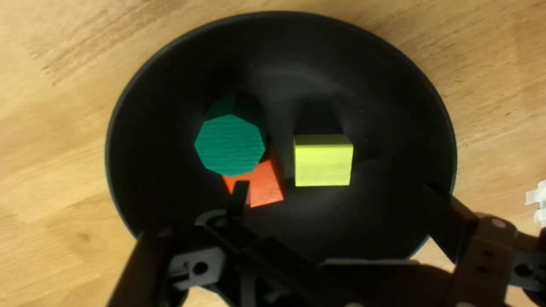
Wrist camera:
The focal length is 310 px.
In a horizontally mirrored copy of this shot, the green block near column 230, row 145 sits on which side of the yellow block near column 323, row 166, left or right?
Right
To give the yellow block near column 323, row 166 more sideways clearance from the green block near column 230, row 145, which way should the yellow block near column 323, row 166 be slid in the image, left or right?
Right
